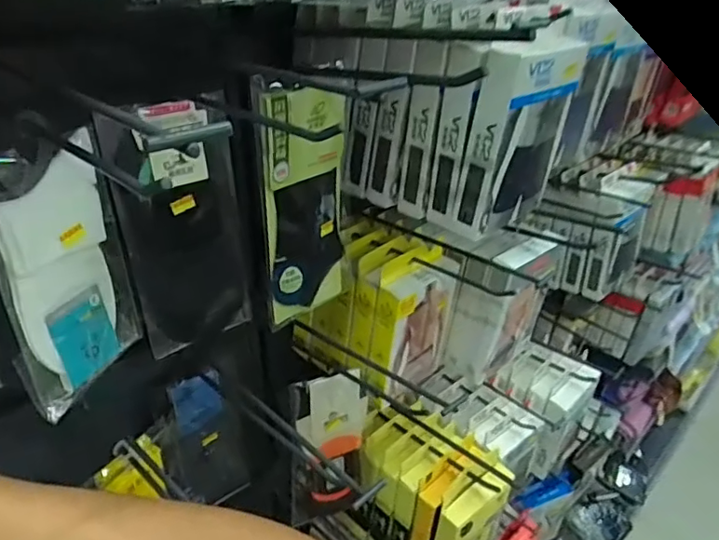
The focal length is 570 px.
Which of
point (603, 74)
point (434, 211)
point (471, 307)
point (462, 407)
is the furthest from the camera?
point (462, 407)

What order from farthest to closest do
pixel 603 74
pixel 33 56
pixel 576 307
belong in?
1. pixel 576 307
2. pixel 603 74
3. pixel 33 56

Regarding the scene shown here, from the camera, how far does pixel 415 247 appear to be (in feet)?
2.42

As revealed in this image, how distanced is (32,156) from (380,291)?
40.6cm

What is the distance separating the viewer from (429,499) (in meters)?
0.78

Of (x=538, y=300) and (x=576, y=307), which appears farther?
(x=576, y=307)

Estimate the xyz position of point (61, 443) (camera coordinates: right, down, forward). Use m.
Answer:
(-0.328, 0.191, 0.627)

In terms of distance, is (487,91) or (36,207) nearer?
(36,207)

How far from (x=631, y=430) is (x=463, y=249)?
44.54 inches

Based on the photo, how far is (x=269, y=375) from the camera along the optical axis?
33.78 inches

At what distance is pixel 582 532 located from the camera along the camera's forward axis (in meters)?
1.66

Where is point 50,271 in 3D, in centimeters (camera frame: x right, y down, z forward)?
(-22.5, 0.1, 41.6)

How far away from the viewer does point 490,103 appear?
1.613 ft

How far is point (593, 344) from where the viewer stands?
123.4 cm

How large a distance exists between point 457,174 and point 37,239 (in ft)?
1.18

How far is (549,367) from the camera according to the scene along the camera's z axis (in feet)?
3.33

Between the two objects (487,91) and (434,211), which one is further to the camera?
(434,211)

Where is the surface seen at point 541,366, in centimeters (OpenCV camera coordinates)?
(32.5, 17.2, 102.0)

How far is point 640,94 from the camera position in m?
0.79

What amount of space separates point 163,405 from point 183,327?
5.81 inches

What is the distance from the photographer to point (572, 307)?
1.22 meters

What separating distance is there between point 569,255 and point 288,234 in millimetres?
584

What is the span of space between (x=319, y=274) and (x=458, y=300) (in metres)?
0.26
